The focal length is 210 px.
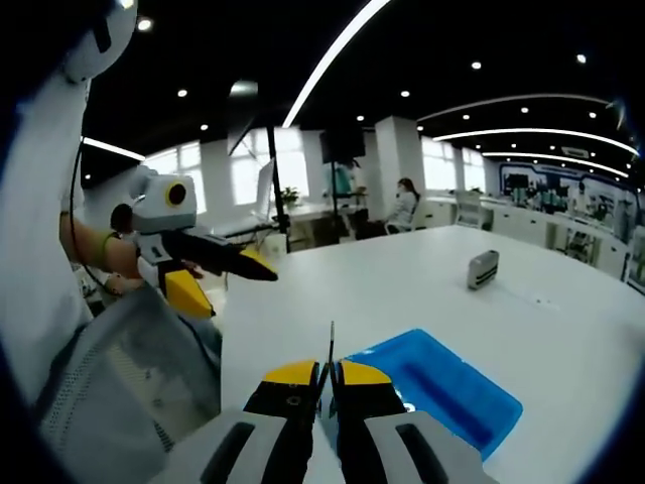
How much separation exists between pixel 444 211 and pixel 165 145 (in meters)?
5.345

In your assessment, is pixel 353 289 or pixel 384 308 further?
pixel 353 289

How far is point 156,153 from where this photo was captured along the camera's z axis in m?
2.973

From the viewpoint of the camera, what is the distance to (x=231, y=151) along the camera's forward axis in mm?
927

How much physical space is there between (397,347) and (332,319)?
0.519 feet

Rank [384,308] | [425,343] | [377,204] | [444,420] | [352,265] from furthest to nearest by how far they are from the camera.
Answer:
[377,204] > [352,265] > [384,308] > [425,343] > [444,420]

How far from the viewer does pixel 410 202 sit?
6.900 ft

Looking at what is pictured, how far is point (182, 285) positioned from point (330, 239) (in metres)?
2.954

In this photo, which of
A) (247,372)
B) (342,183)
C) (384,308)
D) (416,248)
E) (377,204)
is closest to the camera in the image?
(247,372)

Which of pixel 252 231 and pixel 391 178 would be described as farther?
pixel 391 178

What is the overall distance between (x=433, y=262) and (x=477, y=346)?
1.175ft

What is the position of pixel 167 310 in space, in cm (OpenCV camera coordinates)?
(-21.4, 7.1, 22.6)

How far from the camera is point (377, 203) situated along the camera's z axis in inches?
181.38

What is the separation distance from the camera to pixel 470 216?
2.378 m

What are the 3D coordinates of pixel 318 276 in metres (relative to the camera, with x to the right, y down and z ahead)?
(-0.016, 0.049, 0.548)

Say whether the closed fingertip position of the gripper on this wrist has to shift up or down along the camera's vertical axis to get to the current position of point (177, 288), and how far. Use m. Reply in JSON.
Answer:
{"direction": "up", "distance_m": 0.038}

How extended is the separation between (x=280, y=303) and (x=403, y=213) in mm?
2030

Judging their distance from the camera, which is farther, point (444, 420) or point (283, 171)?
point (283, 171)

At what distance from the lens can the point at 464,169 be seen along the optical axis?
4833 mm

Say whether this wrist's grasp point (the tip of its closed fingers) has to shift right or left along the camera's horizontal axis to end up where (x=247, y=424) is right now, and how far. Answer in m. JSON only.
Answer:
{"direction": "left", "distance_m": 0.027}

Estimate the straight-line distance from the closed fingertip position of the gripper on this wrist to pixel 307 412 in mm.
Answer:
70

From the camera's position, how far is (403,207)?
2133mm

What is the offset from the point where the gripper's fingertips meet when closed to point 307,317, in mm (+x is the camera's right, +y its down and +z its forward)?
(-35, 45, 247)

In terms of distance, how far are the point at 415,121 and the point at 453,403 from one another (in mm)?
4721

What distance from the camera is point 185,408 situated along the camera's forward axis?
0.507 ft

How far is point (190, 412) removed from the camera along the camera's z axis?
0.510ft

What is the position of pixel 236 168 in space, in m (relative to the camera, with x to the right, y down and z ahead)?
(-1.765, -1.771, 3.719)
